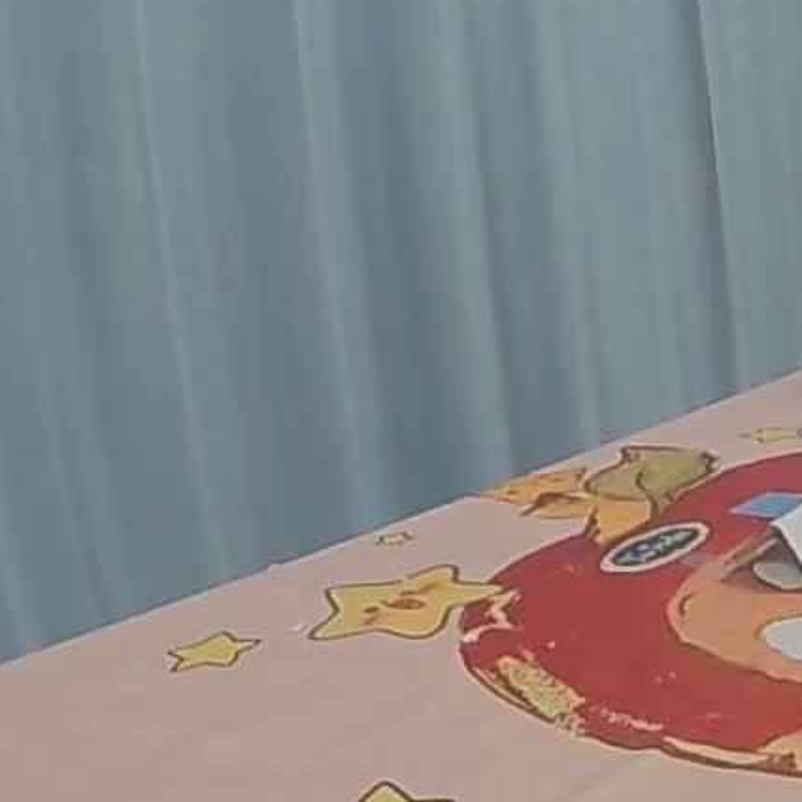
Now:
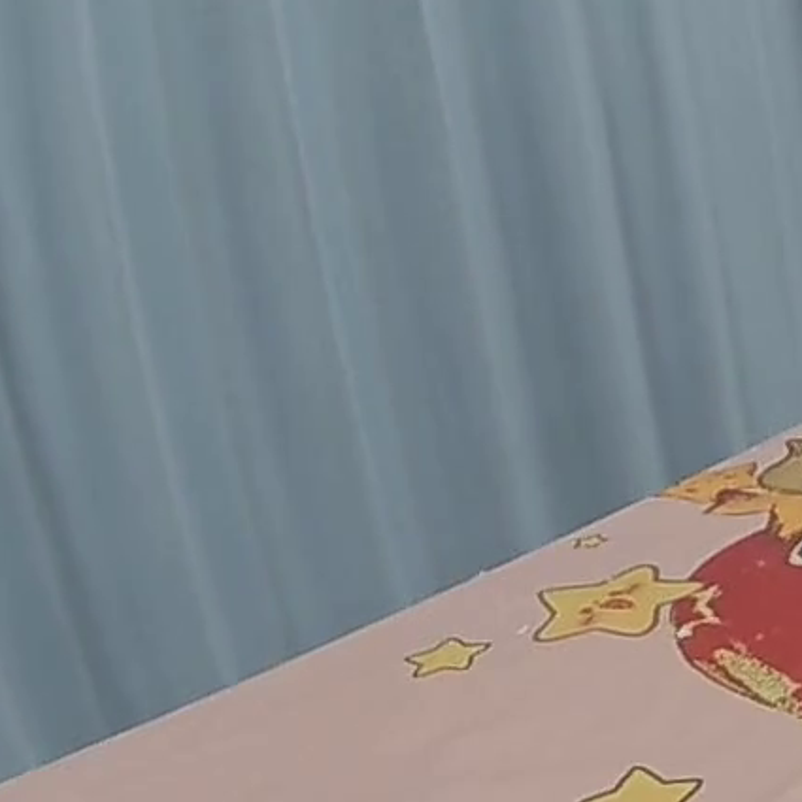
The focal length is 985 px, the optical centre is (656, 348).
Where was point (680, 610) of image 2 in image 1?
[472, 613]
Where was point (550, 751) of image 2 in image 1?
[296, 758]
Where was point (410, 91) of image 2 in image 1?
[271, 70]
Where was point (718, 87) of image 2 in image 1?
[595, 96]
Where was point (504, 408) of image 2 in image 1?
[347, 407]
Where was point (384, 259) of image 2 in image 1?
[230, 243]
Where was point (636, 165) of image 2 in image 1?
[505, 167]
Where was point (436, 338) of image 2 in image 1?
[280, 330]
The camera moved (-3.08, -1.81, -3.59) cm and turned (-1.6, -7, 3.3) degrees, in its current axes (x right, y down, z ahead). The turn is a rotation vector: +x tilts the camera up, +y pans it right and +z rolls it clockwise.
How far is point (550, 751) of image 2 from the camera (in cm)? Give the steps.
Match in image 1: (296, 758)
Lens distortion: too large to triangulate
Estimated depth ≈ 32.7 cm
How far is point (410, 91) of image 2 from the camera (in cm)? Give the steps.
Match in image 1: (271, 70)
Lens distortion: too large to triangulate
Estimated depth ≈ 106.9 cm
